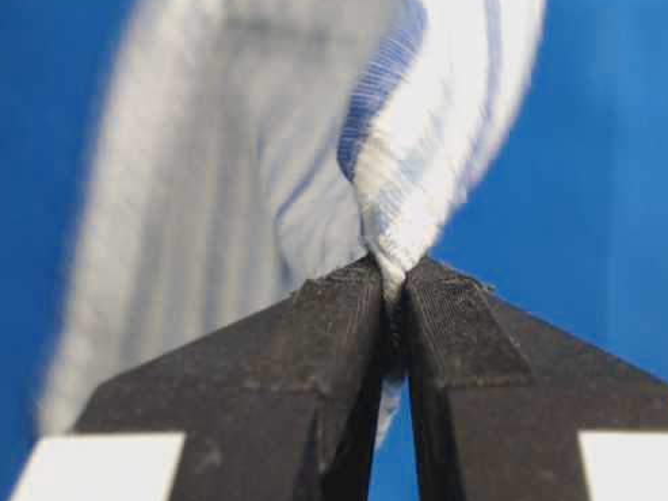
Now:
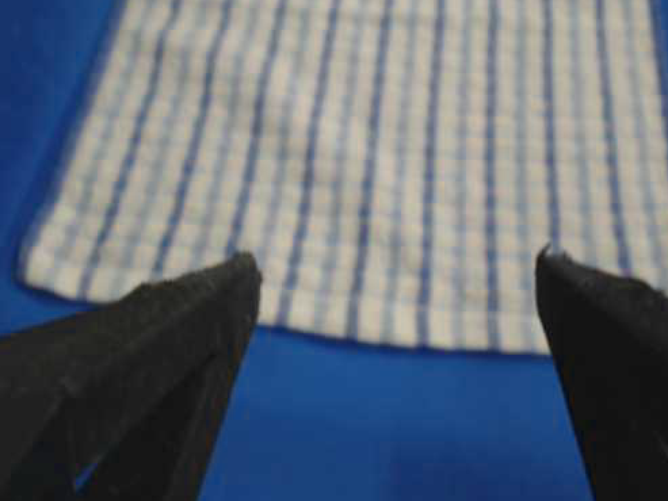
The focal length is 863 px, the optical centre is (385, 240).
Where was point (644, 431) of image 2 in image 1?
on the gripper
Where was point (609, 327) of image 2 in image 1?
on the gripper
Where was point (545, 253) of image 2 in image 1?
moved
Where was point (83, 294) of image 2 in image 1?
hidden
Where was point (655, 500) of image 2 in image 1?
on the gripper
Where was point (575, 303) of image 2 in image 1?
on the gripper
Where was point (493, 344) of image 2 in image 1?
out of view
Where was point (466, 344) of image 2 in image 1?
out of view
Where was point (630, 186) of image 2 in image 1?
out of view
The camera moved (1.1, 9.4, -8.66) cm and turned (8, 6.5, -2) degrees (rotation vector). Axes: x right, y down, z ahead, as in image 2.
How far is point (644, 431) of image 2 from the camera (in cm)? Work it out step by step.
Same point in image 1: it moves with the camera, so can't triangulate
Depth by eye: about 13.0 cm
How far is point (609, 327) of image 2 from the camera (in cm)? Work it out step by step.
Same point in image 1: it moves with the camera, so can't triangulate
Depth by eye: about 12.1 cm
